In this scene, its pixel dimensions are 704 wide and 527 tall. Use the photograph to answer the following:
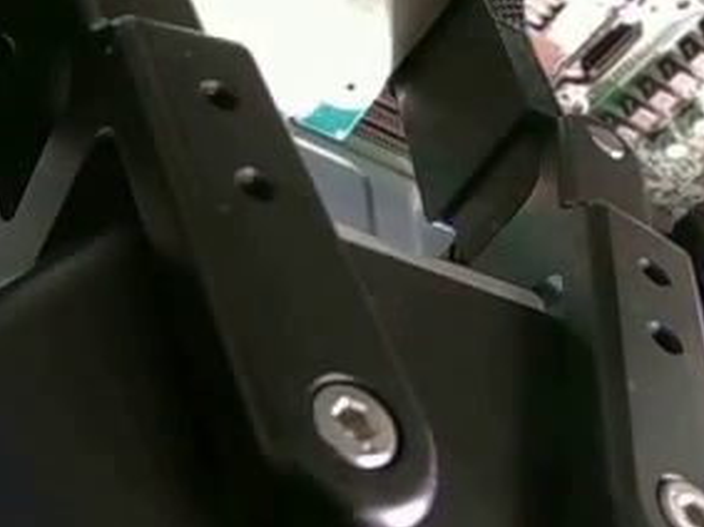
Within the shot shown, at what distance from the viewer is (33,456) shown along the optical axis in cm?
6.5

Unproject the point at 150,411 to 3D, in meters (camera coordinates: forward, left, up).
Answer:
(0.072, 0.015, -0.011)

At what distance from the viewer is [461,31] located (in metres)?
0.149

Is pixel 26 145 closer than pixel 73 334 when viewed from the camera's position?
No

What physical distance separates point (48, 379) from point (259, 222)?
2.1 cm

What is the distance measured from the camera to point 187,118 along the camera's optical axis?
0.280ft

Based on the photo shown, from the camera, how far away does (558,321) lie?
104mm

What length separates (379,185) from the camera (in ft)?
1.274

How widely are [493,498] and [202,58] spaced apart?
0.156 ft

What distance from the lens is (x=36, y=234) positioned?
103 mm

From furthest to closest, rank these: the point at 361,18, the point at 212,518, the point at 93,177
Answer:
the point at 361,18
the point at 93,177
the point at 212,518

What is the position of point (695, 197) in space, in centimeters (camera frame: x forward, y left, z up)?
(42.1, -14.4, 2.8)

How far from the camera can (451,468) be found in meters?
0.082

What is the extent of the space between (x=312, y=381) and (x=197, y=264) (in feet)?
0.041

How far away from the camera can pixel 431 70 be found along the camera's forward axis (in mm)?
154

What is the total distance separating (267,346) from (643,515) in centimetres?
3.3

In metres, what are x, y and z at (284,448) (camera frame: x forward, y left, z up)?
(0.065, 0.004, -0.012)

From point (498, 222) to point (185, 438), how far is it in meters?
0.074

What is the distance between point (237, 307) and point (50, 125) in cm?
4.8

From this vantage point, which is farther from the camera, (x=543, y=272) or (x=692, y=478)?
(x=543, y=272)

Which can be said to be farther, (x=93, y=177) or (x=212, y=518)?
(x=93, y=177)

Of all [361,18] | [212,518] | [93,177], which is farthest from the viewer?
[361,18]

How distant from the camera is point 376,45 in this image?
156mm
